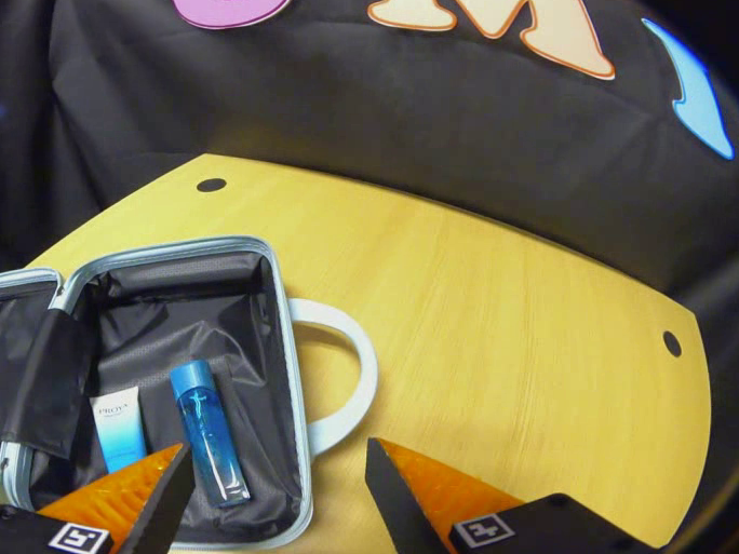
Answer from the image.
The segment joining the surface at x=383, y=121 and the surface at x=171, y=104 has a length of 42 cm.
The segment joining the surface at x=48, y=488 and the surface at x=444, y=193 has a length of 66 cm.
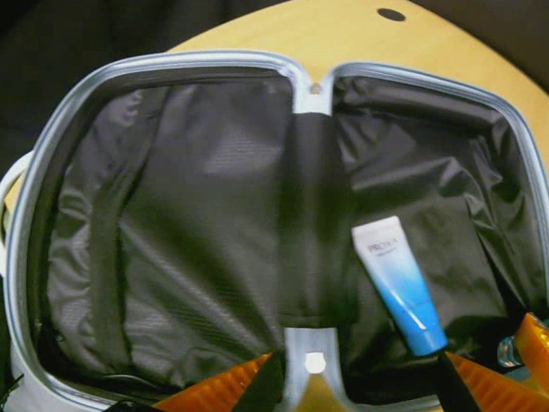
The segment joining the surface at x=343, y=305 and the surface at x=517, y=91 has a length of 51 cm.
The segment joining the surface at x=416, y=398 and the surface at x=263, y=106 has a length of 28 cm.
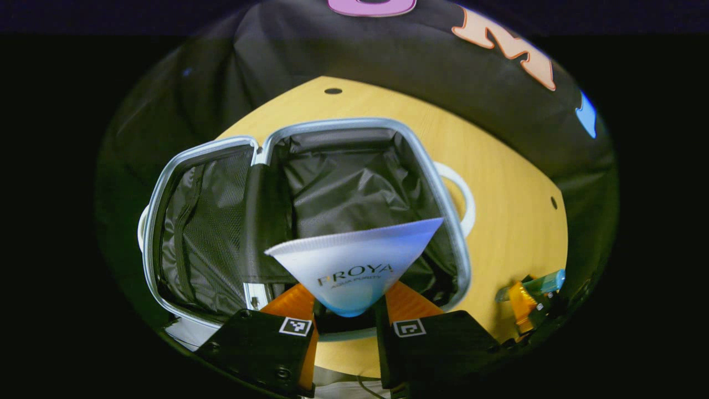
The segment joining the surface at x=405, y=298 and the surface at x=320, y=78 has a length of 74 cm.
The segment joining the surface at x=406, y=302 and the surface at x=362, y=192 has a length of 20 cm.
